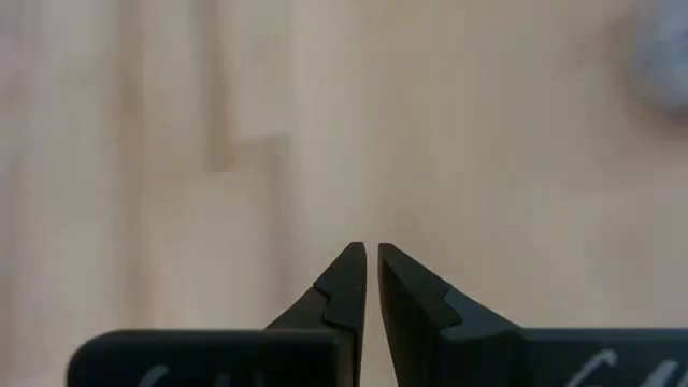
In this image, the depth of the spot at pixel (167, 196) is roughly 310 millimetres.
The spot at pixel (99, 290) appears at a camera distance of 301 millimetres.
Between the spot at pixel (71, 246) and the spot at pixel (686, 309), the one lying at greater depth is the spot at pixel (71, 246).
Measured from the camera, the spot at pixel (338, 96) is 311 millimetres away.
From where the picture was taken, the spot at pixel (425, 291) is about 73 millimetres away.
